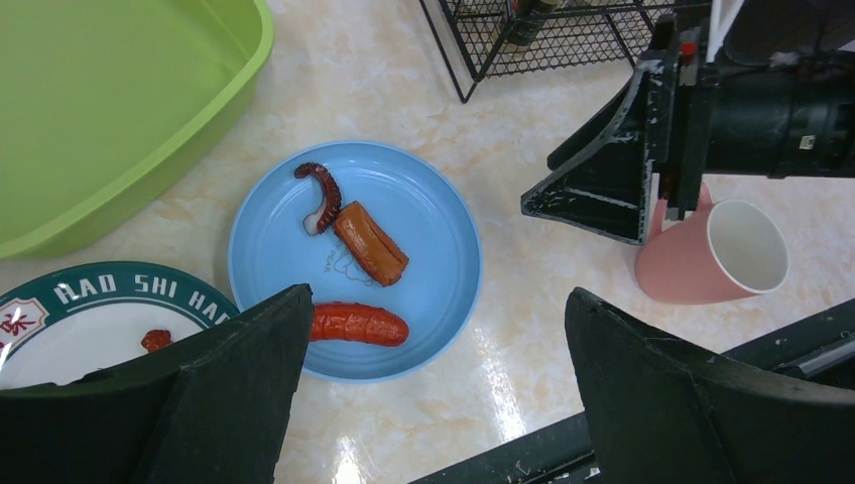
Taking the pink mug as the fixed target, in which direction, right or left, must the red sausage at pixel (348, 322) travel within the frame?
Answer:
Right
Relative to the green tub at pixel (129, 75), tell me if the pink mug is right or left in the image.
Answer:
Right
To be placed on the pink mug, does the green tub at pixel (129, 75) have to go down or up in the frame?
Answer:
Down
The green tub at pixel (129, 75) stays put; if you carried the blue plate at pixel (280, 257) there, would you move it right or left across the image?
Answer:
Left
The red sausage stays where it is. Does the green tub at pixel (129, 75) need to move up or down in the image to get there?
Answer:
Down
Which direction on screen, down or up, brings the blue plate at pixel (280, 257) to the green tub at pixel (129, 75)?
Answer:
Up
